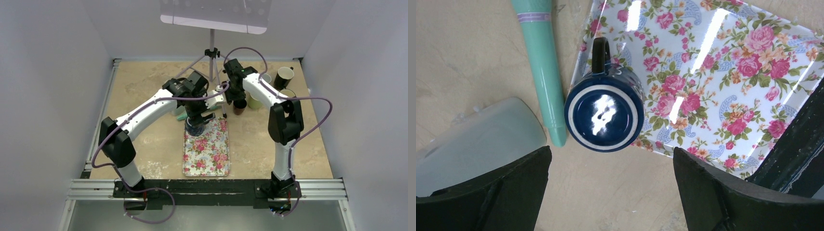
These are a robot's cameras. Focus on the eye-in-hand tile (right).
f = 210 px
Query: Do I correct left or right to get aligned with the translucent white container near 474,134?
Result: left
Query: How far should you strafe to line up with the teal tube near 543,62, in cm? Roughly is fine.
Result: left 9 cm
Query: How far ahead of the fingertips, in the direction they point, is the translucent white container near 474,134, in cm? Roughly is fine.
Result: 5 cm
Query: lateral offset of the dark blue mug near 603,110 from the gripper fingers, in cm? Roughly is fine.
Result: left 1 cm
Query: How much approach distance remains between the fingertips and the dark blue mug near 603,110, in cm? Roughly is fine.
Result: 6 cm
